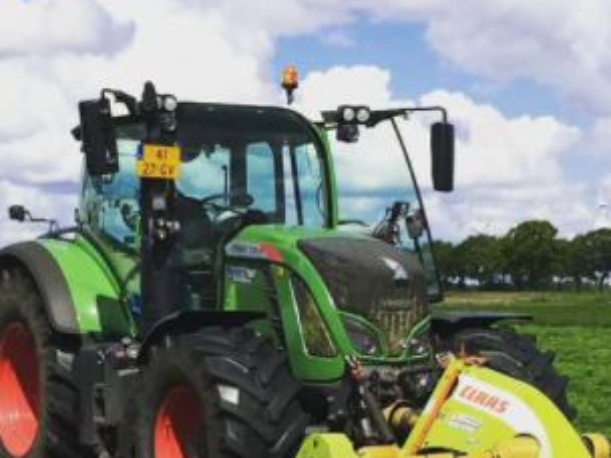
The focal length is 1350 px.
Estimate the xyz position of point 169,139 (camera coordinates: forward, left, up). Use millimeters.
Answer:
(8479, 853, 562)

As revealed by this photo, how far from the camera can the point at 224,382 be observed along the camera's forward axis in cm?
706

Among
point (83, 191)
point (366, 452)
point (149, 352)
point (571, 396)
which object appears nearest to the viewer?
point (366, 452)

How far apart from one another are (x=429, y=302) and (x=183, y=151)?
183 cm

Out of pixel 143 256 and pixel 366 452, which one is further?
pixel 143 256

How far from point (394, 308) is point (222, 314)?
1.00 m

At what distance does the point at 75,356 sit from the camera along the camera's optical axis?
901cm

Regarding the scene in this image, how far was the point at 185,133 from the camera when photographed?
8.62m

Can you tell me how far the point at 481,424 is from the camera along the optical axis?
690 centimetres

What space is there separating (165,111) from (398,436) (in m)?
2.53

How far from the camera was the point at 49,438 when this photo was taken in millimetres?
9028

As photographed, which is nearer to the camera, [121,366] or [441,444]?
[441,444]

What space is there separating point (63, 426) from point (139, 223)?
60.2 inches

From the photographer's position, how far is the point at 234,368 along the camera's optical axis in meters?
7.05

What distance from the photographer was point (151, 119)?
27.7ft

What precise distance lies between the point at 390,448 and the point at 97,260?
3.49 metres

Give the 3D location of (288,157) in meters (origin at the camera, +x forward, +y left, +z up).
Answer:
(8.97, 0.12, 0.47)

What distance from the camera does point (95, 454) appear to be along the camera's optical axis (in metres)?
9.05

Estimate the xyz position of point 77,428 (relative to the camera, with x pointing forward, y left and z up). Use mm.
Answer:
(9014, 1543, -1353)

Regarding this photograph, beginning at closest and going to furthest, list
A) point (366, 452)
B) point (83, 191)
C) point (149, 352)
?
point (366, 452) < point (149, 352) < point (83, 191)

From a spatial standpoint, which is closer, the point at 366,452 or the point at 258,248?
the point at 366,452

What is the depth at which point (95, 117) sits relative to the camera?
7.96m

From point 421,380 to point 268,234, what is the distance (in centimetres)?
132
